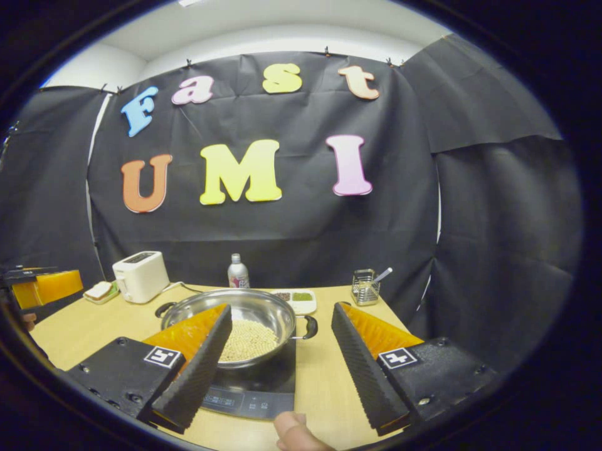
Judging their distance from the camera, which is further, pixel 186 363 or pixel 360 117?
pixel 360 117

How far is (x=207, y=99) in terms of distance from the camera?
0.746 meters

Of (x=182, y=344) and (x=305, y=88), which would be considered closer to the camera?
(x=182, y=344)

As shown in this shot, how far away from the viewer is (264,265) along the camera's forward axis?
843 mm

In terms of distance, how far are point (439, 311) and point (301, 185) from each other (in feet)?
3.114

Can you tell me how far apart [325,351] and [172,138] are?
1.101 m

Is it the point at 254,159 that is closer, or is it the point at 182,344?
the point at 182,344

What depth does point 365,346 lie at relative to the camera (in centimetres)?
8.0

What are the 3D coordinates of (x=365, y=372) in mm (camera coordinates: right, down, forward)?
(32, 74, 64)

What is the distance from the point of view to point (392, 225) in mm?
851

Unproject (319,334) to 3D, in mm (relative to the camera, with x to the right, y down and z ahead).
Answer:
(52, 299, 428)

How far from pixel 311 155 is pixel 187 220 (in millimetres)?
635

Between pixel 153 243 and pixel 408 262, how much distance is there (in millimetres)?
1226

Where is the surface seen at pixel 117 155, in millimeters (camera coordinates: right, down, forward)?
(-955, -445, 673)

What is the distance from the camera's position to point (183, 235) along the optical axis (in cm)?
80.2

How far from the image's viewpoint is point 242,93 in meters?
0.772

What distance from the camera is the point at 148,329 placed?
0.363m

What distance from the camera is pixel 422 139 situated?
806mm

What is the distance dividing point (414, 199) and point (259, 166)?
2.375ft

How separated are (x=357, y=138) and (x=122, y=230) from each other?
1.256 m

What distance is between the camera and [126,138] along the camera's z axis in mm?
673
